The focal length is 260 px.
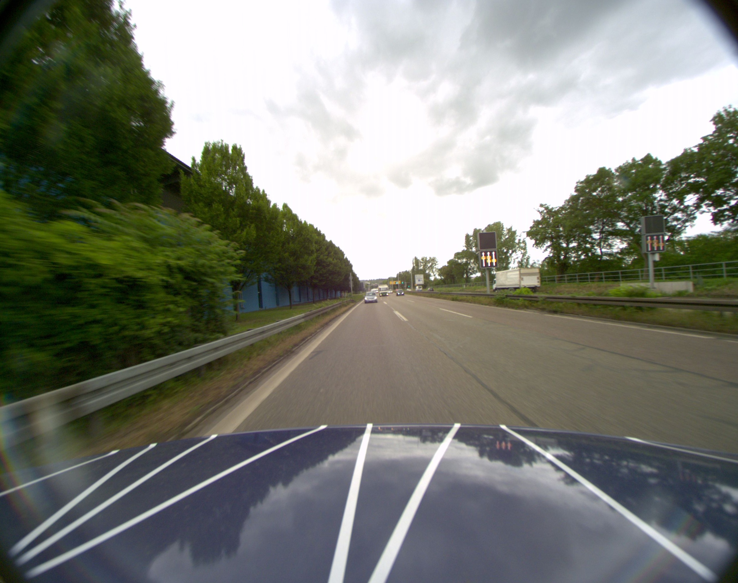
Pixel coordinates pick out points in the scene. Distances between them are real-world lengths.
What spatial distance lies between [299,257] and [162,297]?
97.4 ft

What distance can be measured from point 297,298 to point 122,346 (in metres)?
49.8

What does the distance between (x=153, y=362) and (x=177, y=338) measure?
0.50 meters

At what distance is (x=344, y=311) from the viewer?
1960 centimetres

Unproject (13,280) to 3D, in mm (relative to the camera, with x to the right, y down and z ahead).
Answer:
(-3561, -140, 2588)

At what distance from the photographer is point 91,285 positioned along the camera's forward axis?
2958 mm

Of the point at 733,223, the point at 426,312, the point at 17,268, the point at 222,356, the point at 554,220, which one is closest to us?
the point at 17,268

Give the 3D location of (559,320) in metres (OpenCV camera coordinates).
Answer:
(8.69, 1.18, 11.88)

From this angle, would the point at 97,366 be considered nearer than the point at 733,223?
Yes

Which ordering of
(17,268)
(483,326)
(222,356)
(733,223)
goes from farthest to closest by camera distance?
1. (733,223)
2. (483,326)
3. (222,356)
4. (17,268)

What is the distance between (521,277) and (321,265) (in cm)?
3014

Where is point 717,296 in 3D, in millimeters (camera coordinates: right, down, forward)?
(23442, 167, 17520)

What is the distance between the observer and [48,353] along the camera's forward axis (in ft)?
8.88

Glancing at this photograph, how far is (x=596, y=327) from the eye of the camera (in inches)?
380

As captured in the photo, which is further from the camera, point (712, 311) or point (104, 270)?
point (712, 311)

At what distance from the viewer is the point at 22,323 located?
2.51 meters

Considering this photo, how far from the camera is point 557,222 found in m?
37.9

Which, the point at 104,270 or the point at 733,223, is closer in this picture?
the point at 104,270

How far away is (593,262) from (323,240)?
38.9m

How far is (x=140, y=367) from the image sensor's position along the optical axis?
12.5ft

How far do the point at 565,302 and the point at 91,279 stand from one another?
620 inches

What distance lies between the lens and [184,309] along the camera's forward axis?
4.57 meters

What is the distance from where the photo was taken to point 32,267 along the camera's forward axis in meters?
2.47
